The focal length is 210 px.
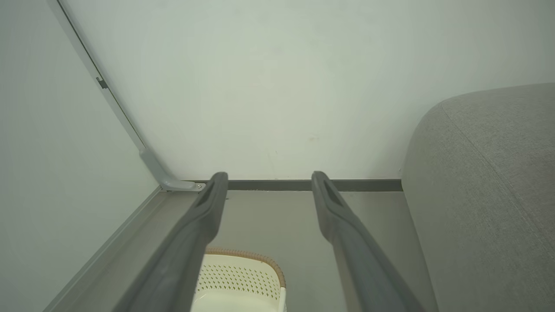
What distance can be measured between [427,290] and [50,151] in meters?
0.990

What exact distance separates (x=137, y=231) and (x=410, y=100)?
0.973 metres

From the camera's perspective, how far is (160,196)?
874 mm

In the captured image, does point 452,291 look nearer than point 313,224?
Yes

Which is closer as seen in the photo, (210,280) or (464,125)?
(464,125)

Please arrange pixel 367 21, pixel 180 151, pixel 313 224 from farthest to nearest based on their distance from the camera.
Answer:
pixel 180 151 → pixel 313 224 → pixel 367 21

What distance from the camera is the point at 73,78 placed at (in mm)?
585

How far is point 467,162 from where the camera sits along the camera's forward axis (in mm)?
289

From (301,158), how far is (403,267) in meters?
0.399

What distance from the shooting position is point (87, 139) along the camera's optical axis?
625 millimetres

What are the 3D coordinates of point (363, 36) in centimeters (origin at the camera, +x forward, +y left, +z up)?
(44.5, -18.3, 28.9)

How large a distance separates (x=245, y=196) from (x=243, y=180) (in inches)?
2.40

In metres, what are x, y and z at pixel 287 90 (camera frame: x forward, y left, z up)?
(0.561, -0.026, 0.215)

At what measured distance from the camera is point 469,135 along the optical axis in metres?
0.310

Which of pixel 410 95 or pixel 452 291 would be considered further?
pixel 410 95

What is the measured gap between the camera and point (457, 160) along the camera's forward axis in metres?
0.307

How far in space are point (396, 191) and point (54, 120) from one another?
3.330 feet

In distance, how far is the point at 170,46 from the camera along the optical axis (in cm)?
56.2

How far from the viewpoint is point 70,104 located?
1.912ft

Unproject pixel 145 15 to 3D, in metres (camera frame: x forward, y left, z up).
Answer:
(0.524, 0.343, 0.402)

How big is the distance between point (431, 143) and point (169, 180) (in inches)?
34.35

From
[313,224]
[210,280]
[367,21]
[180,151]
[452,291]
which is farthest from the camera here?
[180,151]

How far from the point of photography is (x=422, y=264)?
1.558 ft
